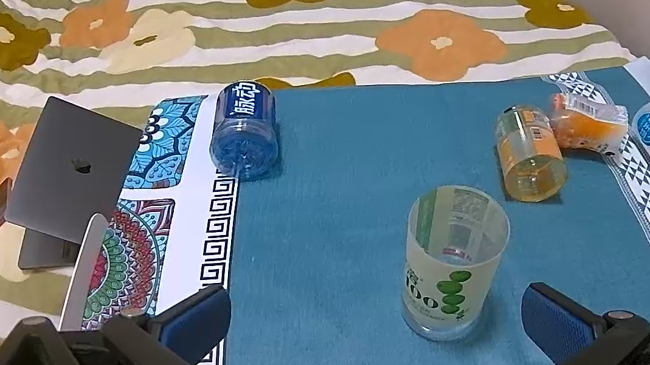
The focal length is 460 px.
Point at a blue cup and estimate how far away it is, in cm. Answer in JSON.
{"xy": [245, 132], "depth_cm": 40.2}
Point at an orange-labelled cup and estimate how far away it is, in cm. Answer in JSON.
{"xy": [528, 153], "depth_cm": 38.0}
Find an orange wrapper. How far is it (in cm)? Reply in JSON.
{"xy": [589, 122], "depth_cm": 42.9}
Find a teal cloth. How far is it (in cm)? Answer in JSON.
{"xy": [337, 189], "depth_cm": 43.0}
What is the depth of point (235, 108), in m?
0.416
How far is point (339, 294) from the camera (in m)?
0.354
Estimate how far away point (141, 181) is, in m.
0.432
